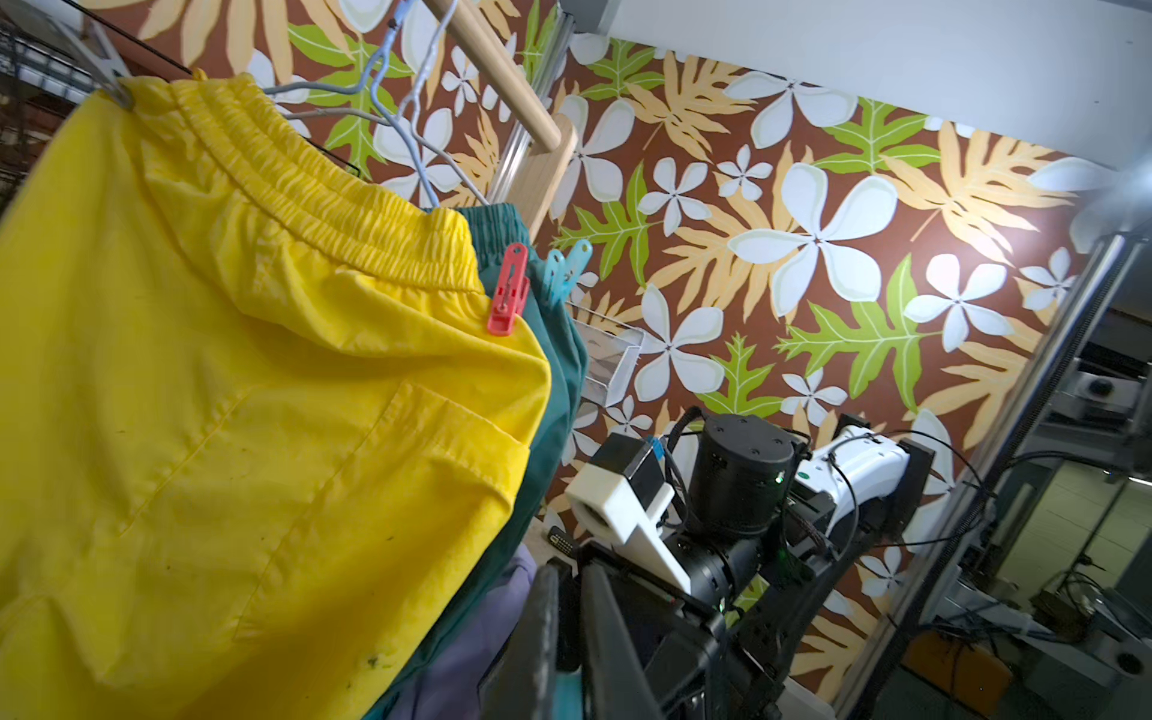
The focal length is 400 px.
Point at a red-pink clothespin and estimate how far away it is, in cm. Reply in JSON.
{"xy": [509, 290], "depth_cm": 22.8}
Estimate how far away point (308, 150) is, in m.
0.245
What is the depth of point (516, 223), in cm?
28.0
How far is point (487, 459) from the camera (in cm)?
19.3
